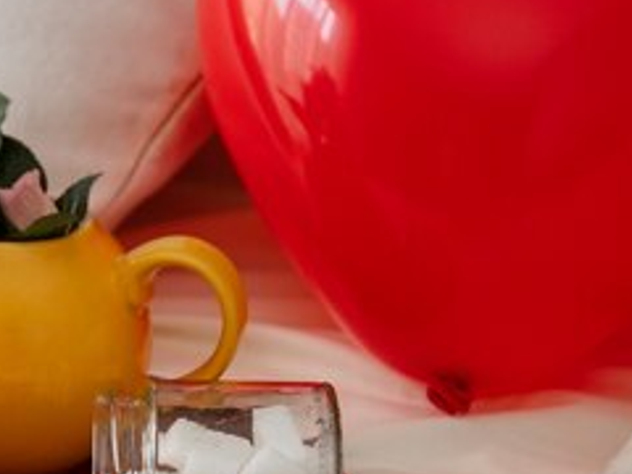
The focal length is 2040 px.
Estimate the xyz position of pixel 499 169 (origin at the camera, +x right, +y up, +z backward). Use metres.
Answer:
(0.11, 0.04, -1.19)

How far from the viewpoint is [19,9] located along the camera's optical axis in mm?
1365

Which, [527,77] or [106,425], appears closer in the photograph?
[106,425]

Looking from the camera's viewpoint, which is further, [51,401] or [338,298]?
[338,298]

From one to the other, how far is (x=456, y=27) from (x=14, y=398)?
1.15 feet

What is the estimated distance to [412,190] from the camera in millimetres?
1213

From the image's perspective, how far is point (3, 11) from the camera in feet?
4.47

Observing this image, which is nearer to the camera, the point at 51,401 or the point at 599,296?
the point at 51,401

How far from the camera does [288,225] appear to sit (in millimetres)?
1292

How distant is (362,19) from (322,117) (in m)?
0.06

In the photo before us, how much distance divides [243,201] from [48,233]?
0.55m

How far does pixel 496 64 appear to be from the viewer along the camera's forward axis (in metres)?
1.19

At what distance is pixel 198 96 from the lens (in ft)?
4.65

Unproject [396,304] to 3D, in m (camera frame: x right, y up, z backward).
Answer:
(0.05, -0.04, -1.25)

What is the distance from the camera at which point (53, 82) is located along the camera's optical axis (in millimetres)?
1356

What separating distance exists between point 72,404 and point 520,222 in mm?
306

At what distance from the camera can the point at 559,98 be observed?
1.19 m

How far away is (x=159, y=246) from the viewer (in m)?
1.07

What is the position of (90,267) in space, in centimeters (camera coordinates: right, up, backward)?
(-12, -2, -106)

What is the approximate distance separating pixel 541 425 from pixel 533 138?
17cm

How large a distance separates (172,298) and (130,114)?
137mm
